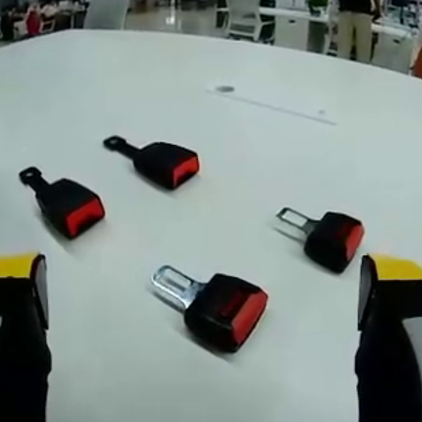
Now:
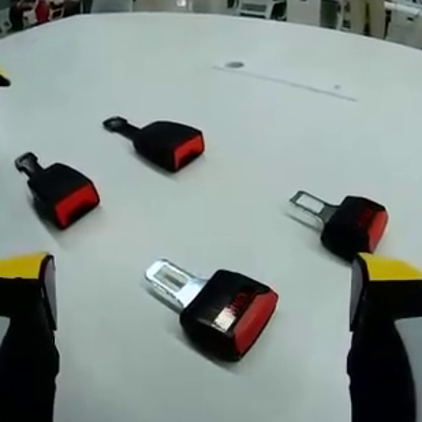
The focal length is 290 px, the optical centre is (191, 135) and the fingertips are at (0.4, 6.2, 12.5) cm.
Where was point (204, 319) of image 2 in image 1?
[206, 315]
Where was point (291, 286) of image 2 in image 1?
[278, 289]
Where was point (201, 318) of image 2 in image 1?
[204, 314]
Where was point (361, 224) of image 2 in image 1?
[339, 237]
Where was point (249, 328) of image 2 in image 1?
[244, 323]
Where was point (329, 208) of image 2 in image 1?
[311, 222]
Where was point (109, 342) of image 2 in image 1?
[119, 338]
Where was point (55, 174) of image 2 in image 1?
[62, 188]
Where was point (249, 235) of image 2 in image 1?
[240, 245]
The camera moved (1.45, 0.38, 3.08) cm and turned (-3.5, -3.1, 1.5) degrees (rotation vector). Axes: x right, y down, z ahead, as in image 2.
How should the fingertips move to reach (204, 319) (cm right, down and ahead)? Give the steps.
In image 1: (206, 315)
Lens distortion: noticeable, but triangulation still works here
With the camera's turn undone = (206, 315) rotated by (3.5, 3.1, -1.5) degrees = (225, 291)
Shift in y = 291 − 319 = -28 px
Pixels from centre = 291 − 135 = 156 px
Depth = (focal length × move down − pixels from centre × move ahead) ÷ shift = (290 × 0.38 − 156 × 3.08) ÷ (-28) = (110.2 − 480.48) ÷ (-28) = -370.28 ÷ (-28) = 13.2 cm
Right of the camera ≈ 0.7 cm
Down from the camera ≈ 9.8 cm
From the fingertips = (right, down, depth) − fingertips = (0.7, 9.8, 13.2) − (0.4, 6.2, 12.5) = (0.3, 3.6, 0.7) cm
Is that point where the fingertips would close? no
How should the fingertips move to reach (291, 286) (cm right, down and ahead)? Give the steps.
In image 1: (278, 289)
Lens distortion: too large to triangulate
Depth ≈ 18.0 cm
Right of the camera ≈ 7.2 cm
Down from the camera ≈ 10.8 cm
From the fingertips = (right, down, depth) − fingertips = (7.2, 10.8, 18.0) − (0.4, 6.2, 12.5) = (6.8, 4.6, 5.5) cm
Is that point where the fingertips would close? no
